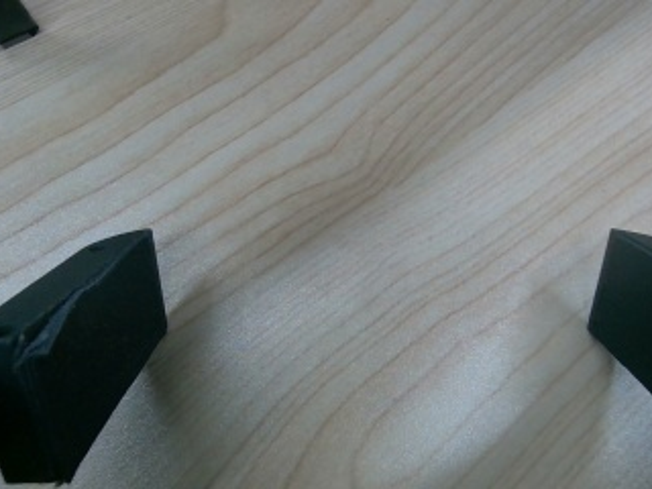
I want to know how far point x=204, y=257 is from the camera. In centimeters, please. approx. 10.5 centimeters
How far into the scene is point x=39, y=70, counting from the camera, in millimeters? approx. 132 millimeters
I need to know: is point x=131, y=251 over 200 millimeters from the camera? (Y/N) N
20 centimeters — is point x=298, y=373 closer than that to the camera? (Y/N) Y
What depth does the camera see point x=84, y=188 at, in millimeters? approx. 114 millimeters
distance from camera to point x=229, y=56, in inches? approx. 5.2 inches
